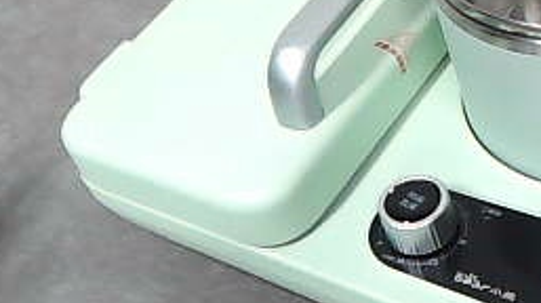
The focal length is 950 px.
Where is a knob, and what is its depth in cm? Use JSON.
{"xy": [417, 213], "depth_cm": 42.0}
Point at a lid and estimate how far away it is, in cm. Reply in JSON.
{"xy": [175, 133], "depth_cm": 48.2}
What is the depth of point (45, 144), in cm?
65.0
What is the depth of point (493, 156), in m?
0.45
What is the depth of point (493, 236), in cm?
42.3
